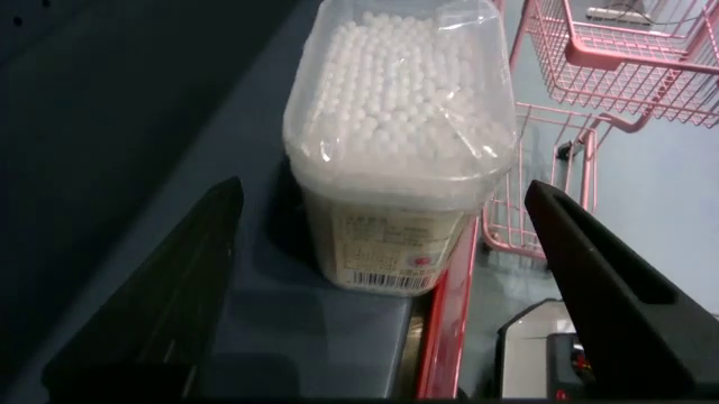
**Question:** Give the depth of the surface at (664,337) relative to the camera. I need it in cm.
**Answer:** 7.1

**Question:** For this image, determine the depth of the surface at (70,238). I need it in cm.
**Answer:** 17.6

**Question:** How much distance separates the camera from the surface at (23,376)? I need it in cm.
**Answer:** 14.2

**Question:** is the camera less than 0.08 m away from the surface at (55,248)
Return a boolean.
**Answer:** False

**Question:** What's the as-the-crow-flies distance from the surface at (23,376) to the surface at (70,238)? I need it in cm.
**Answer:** 6.1

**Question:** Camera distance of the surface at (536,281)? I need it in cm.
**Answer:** 104.0

